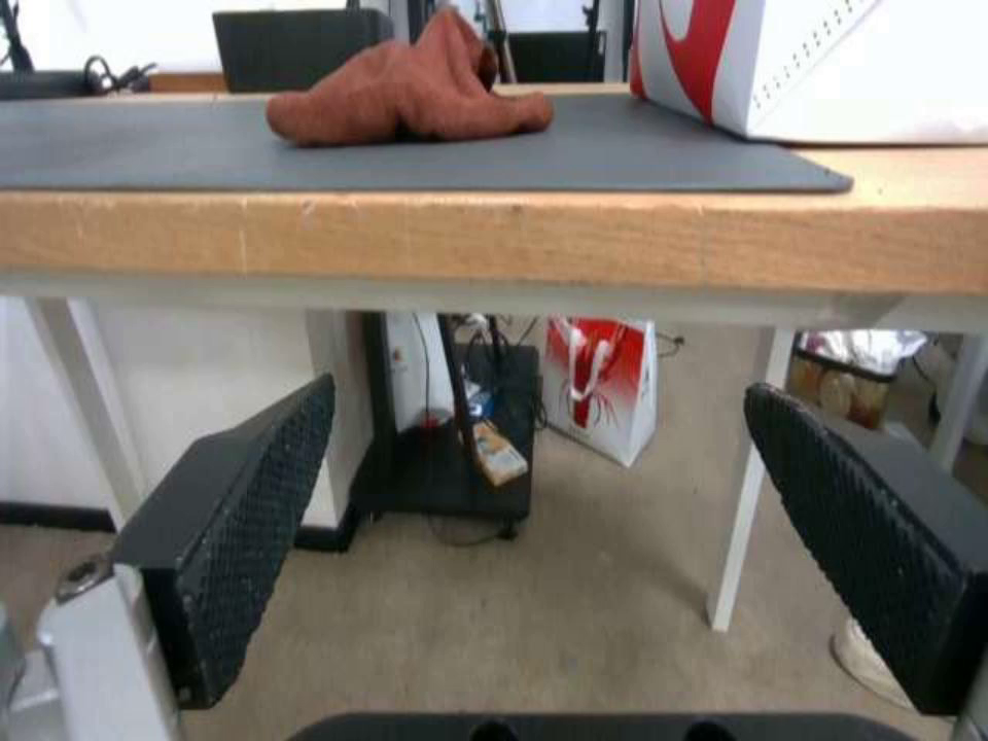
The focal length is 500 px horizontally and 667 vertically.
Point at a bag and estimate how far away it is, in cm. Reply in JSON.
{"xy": [598, 368], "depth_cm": 139.9}
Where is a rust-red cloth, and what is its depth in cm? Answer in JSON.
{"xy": [427, 89], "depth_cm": 25.9}
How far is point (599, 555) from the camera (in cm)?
116.5
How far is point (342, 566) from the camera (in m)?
1.15
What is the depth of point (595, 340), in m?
1.39
